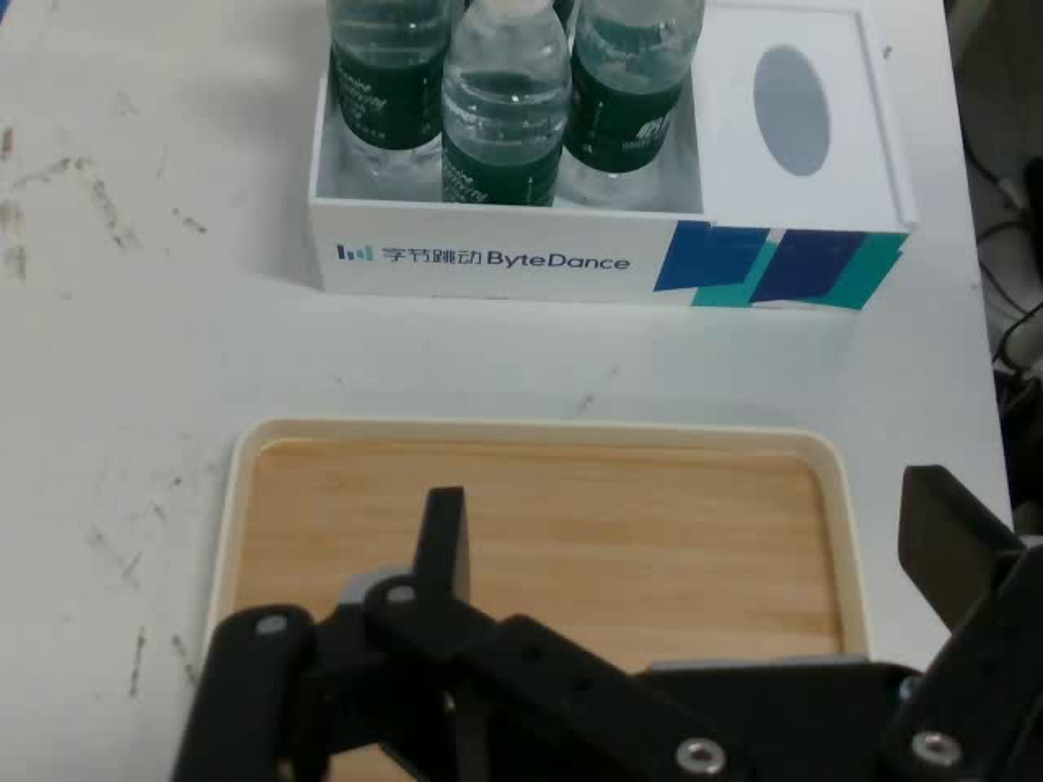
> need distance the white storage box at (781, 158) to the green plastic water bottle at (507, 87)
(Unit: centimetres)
16.0
